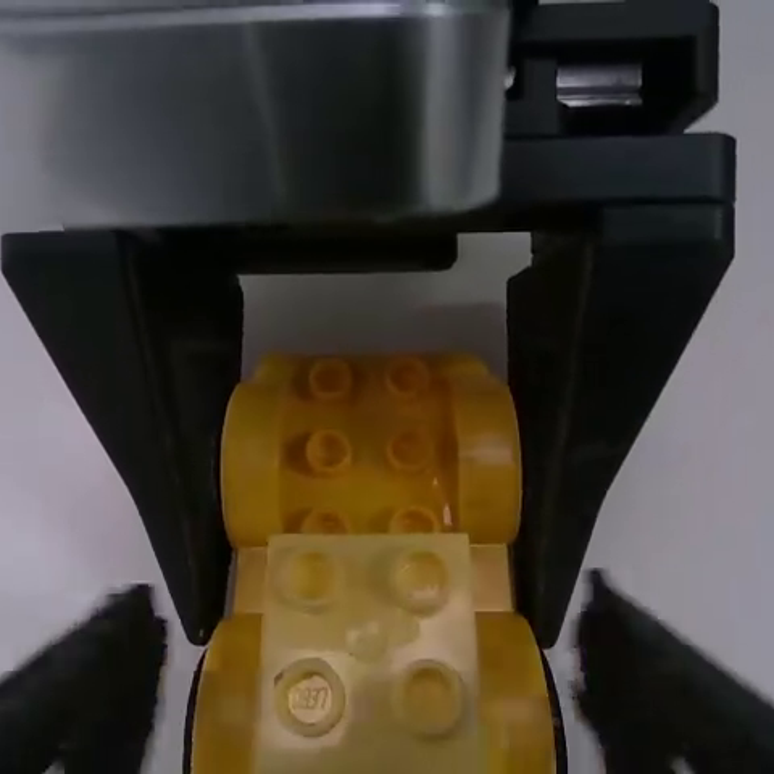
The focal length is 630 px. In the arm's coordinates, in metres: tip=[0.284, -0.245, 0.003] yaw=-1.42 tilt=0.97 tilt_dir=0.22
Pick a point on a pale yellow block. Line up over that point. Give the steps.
Pale yellow block: pixel (373, 645)
Going straight down, the gripper lands at: (365, 621)
Error right in the picture ~ 0.001 m
Error up in the picture ~ -0.003 m
Picture right, in the arm's axes = (cos(yaw), sin(yaw)) = (cos(-1.42), sin(-1.42)) = (0.150, -0.989)
Picture up, in the arm's axes = (-sin(yaw), cos(yaw)) = (0.989, 0.150)
Move = error right * picture right + error up * picture up = 0.001 * (0.150, -0.989) + (-0.003) * (0.989, 0.150) = (-0.003, -0.001) m
New position = tip + move = (0.284, -0.245) + (-0.003, -0.001) = (0.281, -0.246) m
Distance to move = sqrt((-0.003)**2 + (-0.001)**2) = 0.003 m
Lined up already (within 0.02 m)? 0.003 < 0.02, so yes
